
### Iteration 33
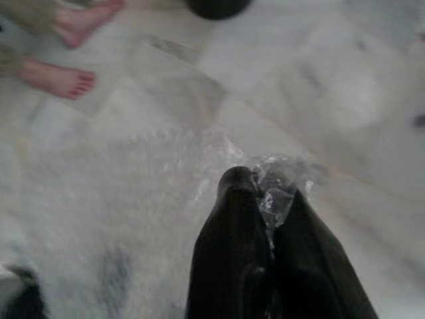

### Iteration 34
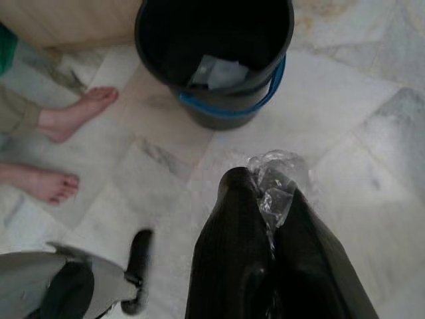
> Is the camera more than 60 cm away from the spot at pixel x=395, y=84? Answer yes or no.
Yes
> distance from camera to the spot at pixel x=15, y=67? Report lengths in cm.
~87.9 cm
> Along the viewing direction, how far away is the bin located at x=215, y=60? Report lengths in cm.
~73.9 cm
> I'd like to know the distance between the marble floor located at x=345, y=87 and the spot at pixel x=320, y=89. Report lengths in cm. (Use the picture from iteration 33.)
~7.6 cm
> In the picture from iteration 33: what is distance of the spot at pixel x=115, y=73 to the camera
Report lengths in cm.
~83.6 cm
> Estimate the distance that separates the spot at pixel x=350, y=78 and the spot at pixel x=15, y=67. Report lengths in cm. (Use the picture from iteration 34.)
~104.3 cm
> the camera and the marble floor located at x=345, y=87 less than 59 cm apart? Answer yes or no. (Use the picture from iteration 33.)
No
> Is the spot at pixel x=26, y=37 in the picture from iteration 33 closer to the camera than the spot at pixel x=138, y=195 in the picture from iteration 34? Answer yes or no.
No
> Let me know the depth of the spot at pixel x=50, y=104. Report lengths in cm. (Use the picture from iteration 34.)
~83.2 cm
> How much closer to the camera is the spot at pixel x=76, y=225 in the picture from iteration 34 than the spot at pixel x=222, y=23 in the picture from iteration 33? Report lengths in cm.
11.8 cm
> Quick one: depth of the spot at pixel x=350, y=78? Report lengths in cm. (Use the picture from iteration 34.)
~75.7 cm
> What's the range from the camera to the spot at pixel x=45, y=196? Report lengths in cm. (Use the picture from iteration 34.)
~73.4 cm
